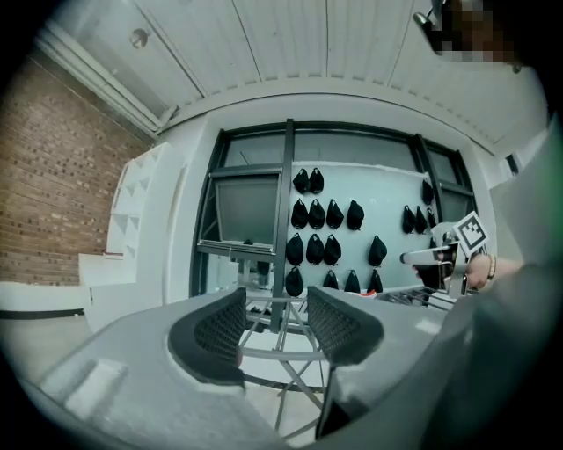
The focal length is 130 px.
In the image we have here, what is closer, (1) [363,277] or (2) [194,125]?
(1) [363,277]

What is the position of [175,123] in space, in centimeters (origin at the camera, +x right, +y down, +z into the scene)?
(-152.8, -147.5, 141.5)

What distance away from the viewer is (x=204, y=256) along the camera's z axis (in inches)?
55.63

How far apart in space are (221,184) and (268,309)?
1.50 m

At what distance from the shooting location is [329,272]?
3.525 feet

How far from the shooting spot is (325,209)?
1199 millimetres

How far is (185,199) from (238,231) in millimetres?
676

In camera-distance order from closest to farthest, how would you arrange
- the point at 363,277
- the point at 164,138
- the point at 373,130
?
the point at 363,277
the point at 373,130
the point at 164,138

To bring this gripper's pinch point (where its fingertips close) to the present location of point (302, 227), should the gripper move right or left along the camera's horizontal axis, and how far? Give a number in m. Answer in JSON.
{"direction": "right", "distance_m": 0.214}

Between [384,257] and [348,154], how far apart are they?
1.16 meters

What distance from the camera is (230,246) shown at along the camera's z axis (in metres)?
1.22

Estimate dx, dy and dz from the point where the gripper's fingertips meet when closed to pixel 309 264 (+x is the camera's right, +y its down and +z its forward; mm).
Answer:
(272, 325, 1029)

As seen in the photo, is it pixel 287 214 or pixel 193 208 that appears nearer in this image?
pixel 287 214

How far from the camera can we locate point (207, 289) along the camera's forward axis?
1425 millimetres

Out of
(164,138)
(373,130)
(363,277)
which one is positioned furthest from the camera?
(164,138)

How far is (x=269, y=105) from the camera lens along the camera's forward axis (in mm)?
1198

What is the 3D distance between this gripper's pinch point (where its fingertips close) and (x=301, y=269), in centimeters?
111.8

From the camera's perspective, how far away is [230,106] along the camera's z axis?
1261 mm

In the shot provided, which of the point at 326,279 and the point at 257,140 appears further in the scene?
the point at 257,140

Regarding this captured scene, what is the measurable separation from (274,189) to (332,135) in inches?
40.59

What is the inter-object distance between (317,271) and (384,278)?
65.4 cm

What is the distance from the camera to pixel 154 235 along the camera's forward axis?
0.85m

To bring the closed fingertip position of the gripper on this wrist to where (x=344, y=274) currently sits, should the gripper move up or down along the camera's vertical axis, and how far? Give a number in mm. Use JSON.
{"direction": "down", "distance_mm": 416}

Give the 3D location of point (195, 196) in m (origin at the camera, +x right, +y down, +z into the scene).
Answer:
(-0.884, -0.275, 1.291)

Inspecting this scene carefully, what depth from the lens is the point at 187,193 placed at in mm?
1177

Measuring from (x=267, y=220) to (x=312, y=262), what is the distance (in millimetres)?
633

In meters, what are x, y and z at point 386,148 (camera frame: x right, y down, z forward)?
(1.354, -0.921, 1.256)
